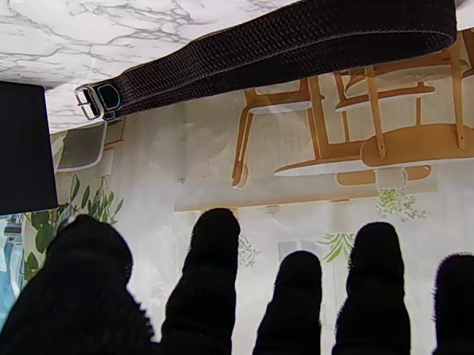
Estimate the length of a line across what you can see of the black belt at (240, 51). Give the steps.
Real size ~ 37.1 cm
Endpoints: (104, 80), (454, 7)
Size in pixels = sqrt((454 - 104)**2 + (80 - 7)**2) = 358 px
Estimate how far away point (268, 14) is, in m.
0.32
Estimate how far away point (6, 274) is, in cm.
119.1
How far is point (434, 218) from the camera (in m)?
0.62
